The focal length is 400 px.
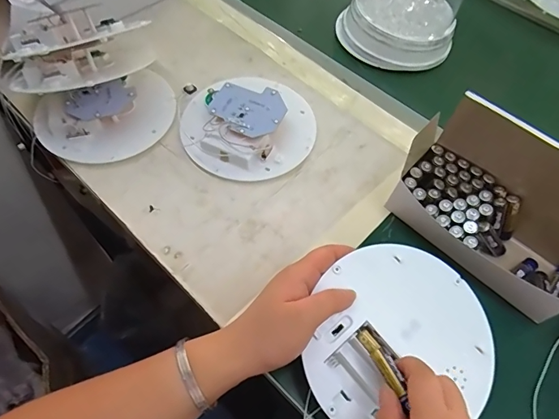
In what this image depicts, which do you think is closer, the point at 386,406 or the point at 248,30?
the point at 386,406

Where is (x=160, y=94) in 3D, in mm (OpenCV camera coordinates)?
(-138, -134, 462)

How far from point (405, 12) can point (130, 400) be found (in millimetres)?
508

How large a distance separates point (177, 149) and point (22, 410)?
26.4 cm

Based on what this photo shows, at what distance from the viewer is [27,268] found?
794 millimetres

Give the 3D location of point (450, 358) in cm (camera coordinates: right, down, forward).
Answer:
(13.4, 11.6, 31.2)

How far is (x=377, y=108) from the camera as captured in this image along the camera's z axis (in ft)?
1.600

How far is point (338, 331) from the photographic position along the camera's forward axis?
31.2cm

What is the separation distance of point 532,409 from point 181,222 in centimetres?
34.5

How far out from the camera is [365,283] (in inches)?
12.73

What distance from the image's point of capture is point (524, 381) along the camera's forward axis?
331 millimetres

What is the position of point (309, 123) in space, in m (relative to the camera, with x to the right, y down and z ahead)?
(0.034, -0.099, 0.456)

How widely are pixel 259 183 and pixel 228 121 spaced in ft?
0.238

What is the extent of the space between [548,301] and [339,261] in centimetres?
18.0

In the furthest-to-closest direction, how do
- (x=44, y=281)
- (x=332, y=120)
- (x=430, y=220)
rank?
(x=44, y=281)
(x=332, y=120)
(x=430, y=220)

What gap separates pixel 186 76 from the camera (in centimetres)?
48.4

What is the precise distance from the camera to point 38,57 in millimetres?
388

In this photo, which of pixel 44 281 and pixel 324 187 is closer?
pixel 324 187

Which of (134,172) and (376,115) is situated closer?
(134,172)

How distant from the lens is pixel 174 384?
0.940ft

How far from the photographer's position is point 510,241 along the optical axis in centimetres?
39.3

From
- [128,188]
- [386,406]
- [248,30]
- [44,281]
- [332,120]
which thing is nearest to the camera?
[386,406]

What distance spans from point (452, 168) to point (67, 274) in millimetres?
806
